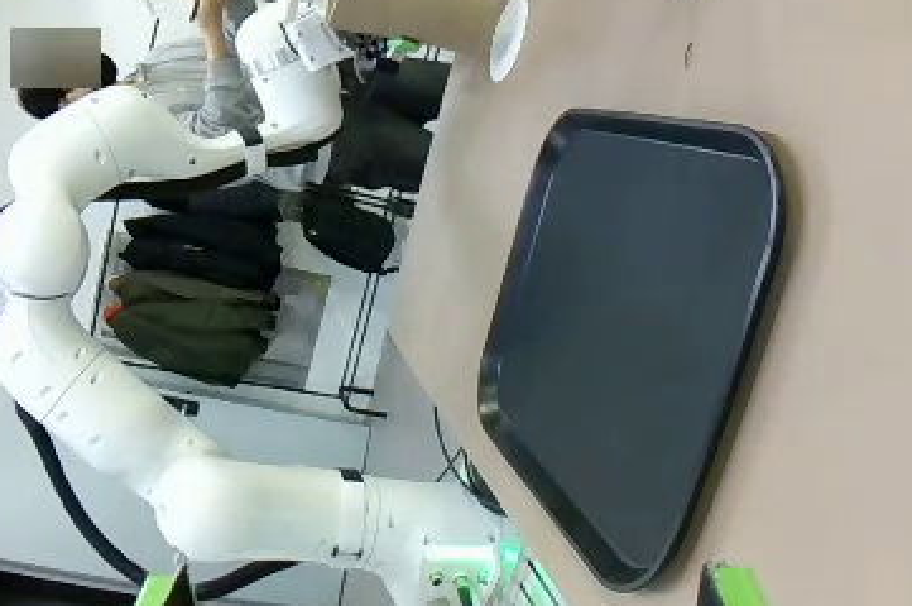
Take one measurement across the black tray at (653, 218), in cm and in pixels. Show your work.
Physical size ≈ 26.4 cm
Edges: (567, 536), (681, 122)
Apparent size = √((681 - 567)² + (536 - 122)²) = 429 px
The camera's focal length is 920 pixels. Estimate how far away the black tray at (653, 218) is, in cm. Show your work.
Distance = focal length × physical size / apparent size = 920 × 26.4 / 429 = 56.6 cm
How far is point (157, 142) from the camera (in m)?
1.063
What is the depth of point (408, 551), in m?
0.995
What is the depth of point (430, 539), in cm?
99.5
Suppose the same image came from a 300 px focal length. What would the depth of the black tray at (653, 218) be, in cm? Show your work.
Distance = focal length × physical size / apparent size = 300 × 26.4 / 429 = 18.5 cm
